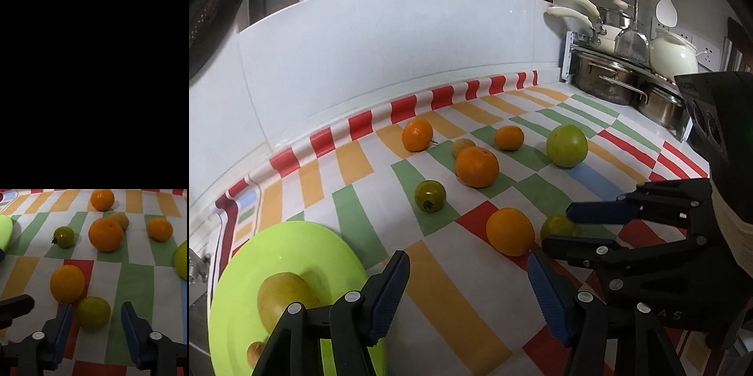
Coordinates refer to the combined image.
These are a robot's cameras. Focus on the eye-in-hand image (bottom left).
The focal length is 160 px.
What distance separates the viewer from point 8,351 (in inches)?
2.69

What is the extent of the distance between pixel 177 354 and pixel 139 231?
0.18 metres

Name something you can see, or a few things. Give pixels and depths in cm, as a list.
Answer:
- striped cloth (145, 282): 15.8 cm
- orange (67, 283): 13.6 cm
- small green fruit (93, 312): 12.1 cm

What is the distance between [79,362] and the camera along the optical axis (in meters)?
0.12

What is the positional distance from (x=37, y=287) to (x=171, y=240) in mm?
184

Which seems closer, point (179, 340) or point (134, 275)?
point (179, 340)

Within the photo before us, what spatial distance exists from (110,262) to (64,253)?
6.0 cm

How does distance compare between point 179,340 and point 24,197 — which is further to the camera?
point 24,197

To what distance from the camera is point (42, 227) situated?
23.4cm

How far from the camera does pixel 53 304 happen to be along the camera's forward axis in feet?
0.50

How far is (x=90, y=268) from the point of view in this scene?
17.6 centimetres

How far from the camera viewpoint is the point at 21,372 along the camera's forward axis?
5.4cm

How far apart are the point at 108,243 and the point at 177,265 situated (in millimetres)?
79

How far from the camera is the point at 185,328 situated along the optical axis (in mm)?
124

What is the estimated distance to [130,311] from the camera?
108mm

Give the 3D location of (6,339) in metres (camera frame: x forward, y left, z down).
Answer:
(0.131, 0.085, 0.059)

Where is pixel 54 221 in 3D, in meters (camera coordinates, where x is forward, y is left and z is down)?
(0.241, 0.066, -0.101)
